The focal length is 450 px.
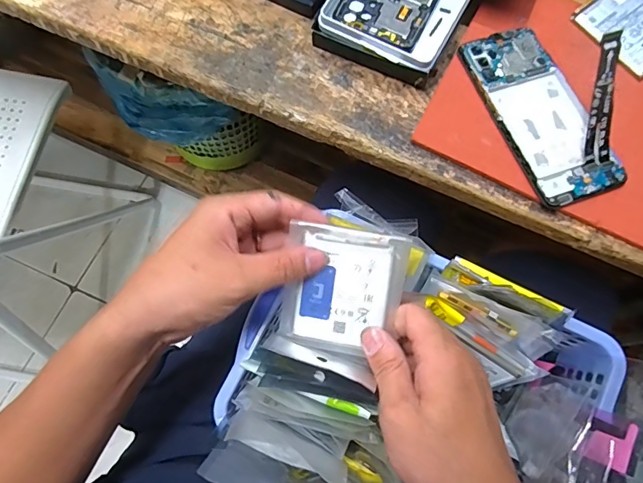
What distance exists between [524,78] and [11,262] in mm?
1011

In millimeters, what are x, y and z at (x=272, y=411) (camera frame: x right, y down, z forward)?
(-32, 111, 294)

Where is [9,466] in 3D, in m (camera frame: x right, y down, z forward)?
(-0.199, 0.143, 0.286)

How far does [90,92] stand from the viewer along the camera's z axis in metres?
1.106

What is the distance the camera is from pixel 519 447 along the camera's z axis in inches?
13.05

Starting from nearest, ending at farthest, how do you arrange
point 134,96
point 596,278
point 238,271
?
point 238,271
point 596,278
point 134,96

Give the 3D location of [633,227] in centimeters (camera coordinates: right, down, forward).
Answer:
(22.6, -1.0, 32.7)

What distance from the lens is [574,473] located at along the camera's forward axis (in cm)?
29.5

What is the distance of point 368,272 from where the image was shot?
308 millimetres

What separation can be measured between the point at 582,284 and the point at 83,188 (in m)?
0.999

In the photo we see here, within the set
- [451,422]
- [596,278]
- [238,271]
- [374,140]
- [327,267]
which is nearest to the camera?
[451,422]

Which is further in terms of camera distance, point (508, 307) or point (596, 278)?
point (596, 278)

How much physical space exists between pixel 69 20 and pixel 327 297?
31.3cm

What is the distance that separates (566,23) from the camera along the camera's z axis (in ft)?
1.257

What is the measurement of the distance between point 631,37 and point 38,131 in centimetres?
72.8

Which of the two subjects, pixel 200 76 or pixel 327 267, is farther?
pixel 200 76

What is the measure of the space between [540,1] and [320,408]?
38.3 cm

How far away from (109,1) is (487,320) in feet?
1.319

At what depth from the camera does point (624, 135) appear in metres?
0.353

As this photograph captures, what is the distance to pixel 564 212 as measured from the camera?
0.333 metres

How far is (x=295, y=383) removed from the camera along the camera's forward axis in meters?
0.296

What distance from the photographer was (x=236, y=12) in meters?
0.382
